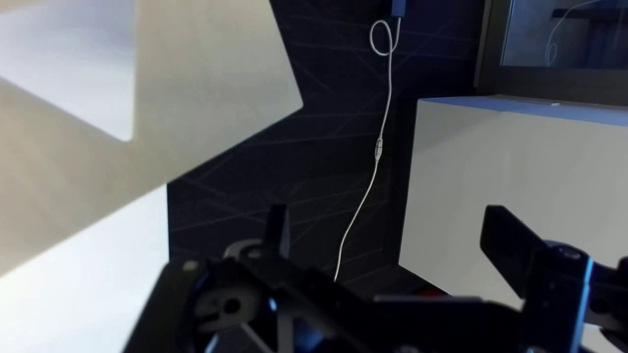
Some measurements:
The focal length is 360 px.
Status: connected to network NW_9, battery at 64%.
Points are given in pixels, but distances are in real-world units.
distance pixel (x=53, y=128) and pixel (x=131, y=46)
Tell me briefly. It comes to 33 mm.
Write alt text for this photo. A robot gripper's view of a dark floor with a thin white cable running between pale, flat surfaces.
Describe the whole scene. Pale, flat surfaces fill the left side, and a white panel with a blue top edge stands at the right. Between them a thin white cord hangs or lies against a dark, lined floor. Black gripper parts show along the bottom, and a dark-framed glassy pane is in the top right corner.
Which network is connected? The connected network is NW_9.
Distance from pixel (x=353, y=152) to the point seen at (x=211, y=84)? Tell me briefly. Roughly 1202 mm.
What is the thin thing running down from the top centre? It is a thin white cable with a small loop near its top.
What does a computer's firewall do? A firewall filters network traffic to block unwanted connections.
